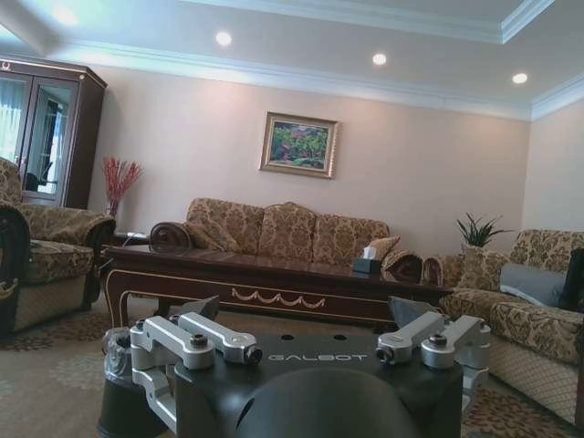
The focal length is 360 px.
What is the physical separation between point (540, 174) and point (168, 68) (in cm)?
422.9

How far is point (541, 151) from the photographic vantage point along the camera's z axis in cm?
384.4

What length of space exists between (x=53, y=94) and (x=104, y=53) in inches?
30.76

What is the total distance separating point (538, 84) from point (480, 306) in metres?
2.896

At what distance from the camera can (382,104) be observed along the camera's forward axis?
402.2 cm

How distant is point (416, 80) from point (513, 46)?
0.988m

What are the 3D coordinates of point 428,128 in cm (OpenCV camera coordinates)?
(159.2, -105.6, 402.4)

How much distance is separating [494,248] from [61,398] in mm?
4035

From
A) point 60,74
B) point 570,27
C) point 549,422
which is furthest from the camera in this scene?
point 60,74

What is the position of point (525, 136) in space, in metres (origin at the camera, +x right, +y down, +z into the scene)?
(2.725, -0.977, 4.060)

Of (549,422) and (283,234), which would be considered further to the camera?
(283,234)

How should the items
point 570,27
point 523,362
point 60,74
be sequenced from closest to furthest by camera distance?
point 523,362, point 570,27, point 60,74

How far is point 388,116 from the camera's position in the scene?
4016 millimetres

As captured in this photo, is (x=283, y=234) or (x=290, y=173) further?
(x=290, y=173)

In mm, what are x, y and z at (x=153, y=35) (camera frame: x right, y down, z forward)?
(-1359, -1895, 3600)

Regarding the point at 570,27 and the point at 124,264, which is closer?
the point at 124,264

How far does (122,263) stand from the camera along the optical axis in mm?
1724

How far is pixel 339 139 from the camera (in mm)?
3986

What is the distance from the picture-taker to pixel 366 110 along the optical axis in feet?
13.161

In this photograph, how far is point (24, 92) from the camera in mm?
3496

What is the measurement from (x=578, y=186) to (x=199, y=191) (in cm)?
374.2

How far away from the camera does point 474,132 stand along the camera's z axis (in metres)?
4.039

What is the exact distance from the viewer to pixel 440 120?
13.231ft
